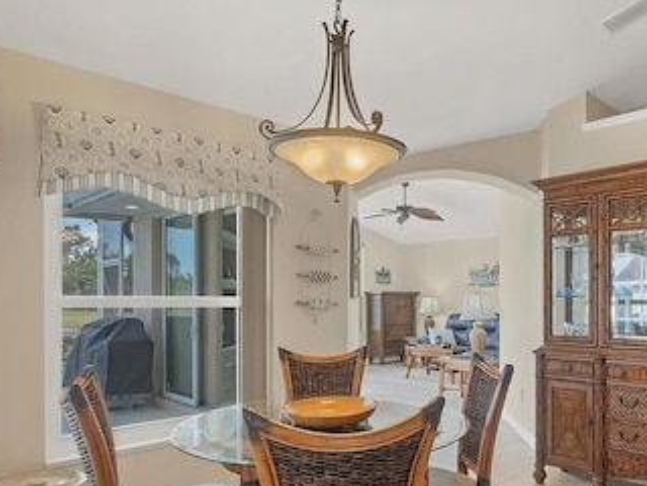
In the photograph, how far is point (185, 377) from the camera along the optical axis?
12.4ft

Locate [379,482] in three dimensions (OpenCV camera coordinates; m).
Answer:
(0.16, 0.66, 1.46)

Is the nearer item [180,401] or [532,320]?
[180,401]

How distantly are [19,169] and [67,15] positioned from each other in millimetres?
801

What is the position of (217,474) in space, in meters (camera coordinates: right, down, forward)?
(-0.68, 1.54, 3.67)

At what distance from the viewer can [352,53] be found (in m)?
3.47

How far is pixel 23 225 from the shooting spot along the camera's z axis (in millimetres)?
3144

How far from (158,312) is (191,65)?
1510 millimetres

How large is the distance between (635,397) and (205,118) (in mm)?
3294

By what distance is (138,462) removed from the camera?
3312mm

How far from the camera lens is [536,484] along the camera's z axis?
3.55 m

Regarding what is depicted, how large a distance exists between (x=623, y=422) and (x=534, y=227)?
214 centimetres

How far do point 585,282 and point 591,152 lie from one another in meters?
0.98

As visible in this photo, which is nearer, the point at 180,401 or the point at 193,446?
the point at 193,446

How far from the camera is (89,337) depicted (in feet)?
11.3

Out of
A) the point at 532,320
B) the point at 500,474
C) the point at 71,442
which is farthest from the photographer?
the point at 532,320

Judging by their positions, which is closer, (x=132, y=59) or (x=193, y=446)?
(x=193, y=446)

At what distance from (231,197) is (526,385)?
10.6 ft

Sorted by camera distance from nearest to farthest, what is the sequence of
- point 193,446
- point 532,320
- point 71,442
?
1. point 193,446
2. point 71,442
3. point 532,320

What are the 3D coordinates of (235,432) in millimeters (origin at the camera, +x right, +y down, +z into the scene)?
(-334, 755, 2199)

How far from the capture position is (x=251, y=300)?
4122 millimetres

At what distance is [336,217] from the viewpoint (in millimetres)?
4531

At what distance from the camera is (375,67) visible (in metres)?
3.63
